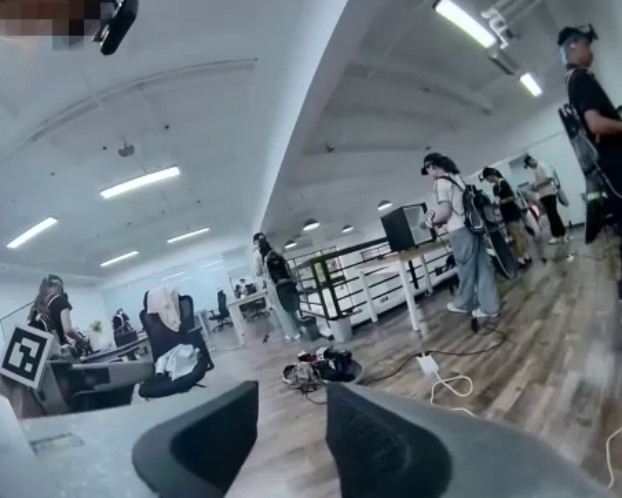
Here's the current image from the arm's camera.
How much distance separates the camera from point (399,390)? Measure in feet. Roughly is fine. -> Looks like 4ft.
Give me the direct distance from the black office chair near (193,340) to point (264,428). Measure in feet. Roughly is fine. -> Just about 3ft.
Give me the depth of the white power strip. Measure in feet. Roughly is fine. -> Its depth is about 4ft.
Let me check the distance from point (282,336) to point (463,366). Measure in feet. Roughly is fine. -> Looks like 9ft.
